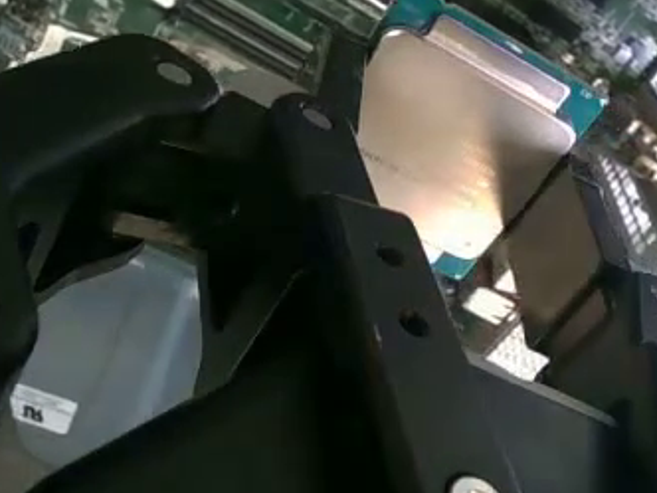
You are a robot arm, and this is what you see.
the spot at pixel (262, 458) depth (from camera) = 7.1 cm
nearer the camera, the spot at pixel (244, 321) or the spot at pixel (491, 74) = The spot at pixel (244, 321)
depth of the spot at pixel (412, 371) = 7.4 cm
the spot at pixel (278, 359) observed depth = 8.3 cm
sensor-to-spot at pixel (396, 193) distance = 15.1 cm
